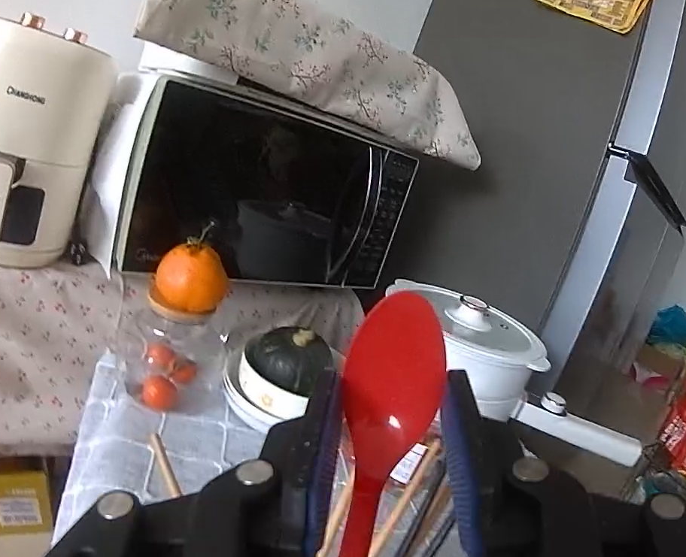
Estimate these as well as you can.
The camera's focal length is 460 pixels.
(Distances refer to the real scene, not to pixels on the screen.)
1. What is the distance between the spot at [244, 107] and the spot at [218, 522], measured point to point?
approximately 53.8 centimeters
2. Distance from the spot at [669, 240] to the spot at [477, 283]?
approximately 60.8 centimeters
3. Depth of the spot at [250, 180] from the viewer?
approximately 58.5 centimeters
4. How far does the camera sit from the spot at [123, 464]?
approximately 39.1 centimeters
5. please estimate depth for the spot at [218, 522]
approximately 6.6 centimeters
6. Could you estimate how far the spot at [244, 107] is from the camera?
approximately 53.3 centimeters
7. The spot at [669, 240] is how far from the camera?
approximately 98.2 centimeters
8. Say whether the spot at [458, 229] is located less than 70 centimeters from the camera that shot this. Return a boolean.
false
